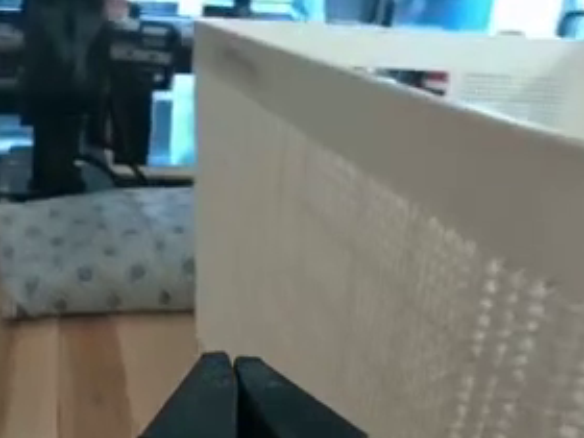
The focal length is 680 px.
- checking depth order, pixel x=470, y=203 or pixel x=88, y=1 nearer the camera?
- Pixel x=470, y=203
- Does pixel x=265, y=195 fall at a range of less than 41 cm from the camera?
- Yes
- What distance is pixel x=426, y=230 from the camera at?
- Around 15.8 cm
